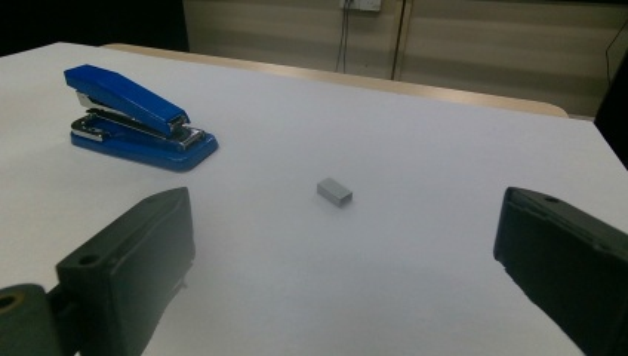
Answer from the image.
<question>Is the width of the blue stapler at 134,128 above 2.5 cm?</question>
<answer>Yes.</answer>
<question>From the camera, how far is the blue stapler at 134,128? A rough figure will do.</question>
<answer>Roughly 11 in from the viewpoint.</answer>
